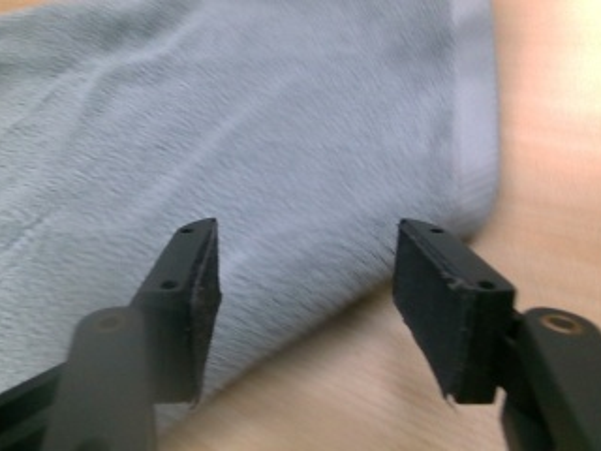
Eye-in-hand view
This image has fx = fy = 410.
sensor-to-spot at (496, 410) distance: 12.9 cm.
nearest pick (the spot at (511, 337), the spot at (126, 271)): The spot at (511, 337).
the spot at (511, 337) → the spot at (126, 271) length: 15.1 cm.
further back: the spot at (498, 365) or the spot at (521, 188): The spot at (521, 188).
